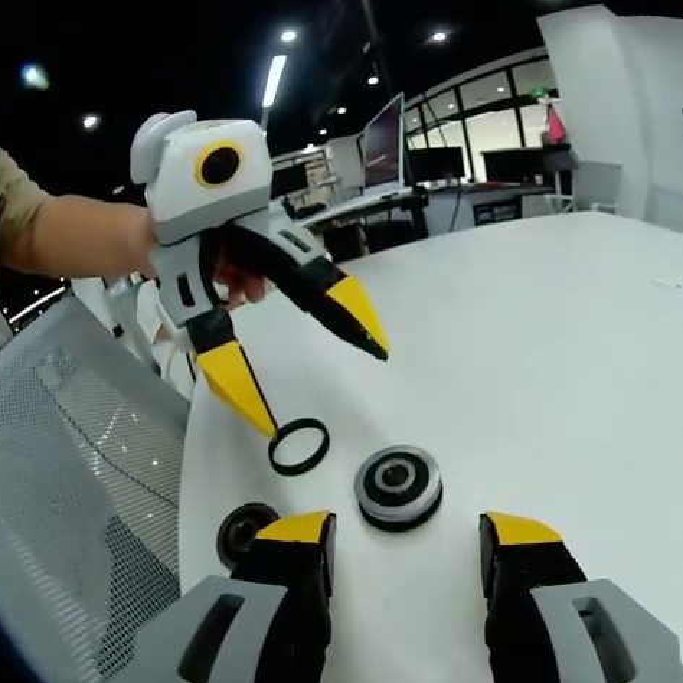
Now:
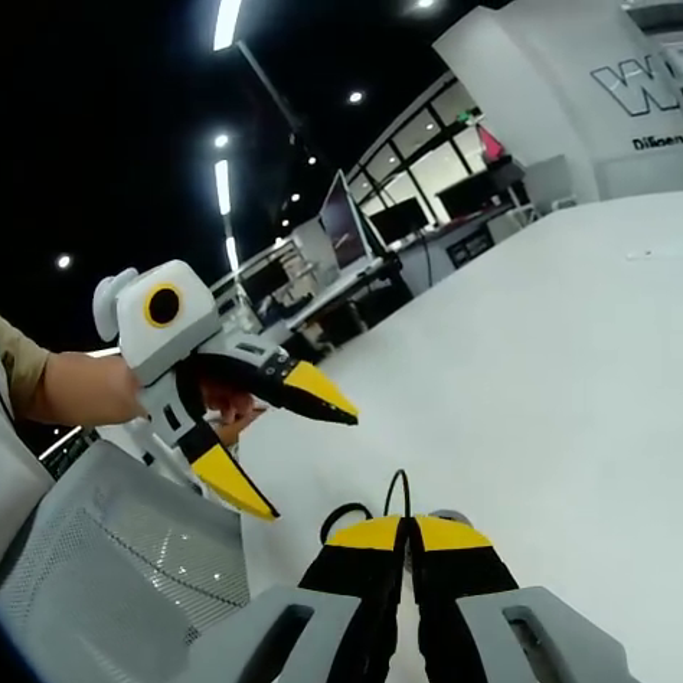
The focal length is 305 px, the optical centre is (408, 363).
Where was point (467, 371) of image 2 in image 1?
[469, 323]
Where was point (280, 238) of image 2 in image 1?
[312, 144]
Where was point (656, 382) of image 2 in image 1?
[653, 406]
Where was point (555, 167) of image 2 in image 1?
[608, 173]
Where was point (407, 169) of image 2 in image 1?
[462, 119]
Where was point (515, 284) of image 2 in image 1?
[538, 260]
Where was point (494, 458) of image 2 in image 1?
[477, 419]
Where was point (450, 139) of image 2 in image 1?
[516, 107]
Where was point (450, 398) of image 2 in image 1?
[444, 344]
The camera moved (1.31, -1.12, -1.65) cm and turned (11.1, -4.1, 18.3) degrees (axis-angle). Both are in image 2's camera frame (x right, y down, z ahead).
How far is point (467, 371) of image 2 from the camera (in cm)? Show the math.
Match in image 1: (469, 323)
Lens distortion: small
With the camera's turn undone = (469, 323) rotated by (-11.1, 4.1, -18.3) degrees = (484, 361)
Disparity in x = 484 - 467 = 17 px
Pixels from centre = 484 - 408 = 76 px
Depth = (focal length * move right - pixels from centre * move ahead) / disparity = (305 * 1.31 - 76 * (-1.65)) / 17 = (399.55 - (-125.4)) / 17 = 524.95 / 17 = 30.9 cm
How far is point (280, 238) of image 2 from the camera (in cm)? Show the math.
Match in image 1: (312, 144)
Lens distortion: too large to triangulate
Depth ~ 411.2 cm
